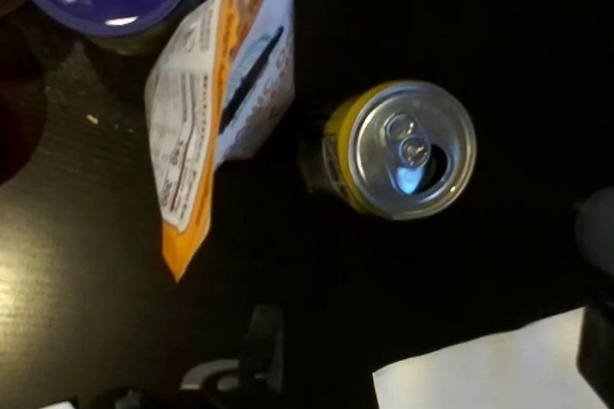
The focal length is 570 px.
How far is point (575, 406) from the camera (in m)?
0.418
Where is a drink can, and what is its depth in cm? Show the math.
Location: (392, 159)
Endpoints: (366, 212), (424, 82)
Size in the image = √((424 - 366)² + (212 - 82)²) = 142 px
Actual size ≈ 5.5 cm
Distance = focal length · actual size / size in the image = 570 · 5.5 / 142 = 22.1 cm
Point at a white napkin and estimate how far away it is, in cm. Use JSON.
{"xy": [495, 393], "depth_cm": 40.7}
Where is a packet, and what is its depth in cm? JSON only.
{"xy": [221, 78], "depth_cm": 18.5}
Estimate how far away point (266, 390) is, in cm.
11.4
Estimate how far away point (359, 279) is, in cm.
38.3
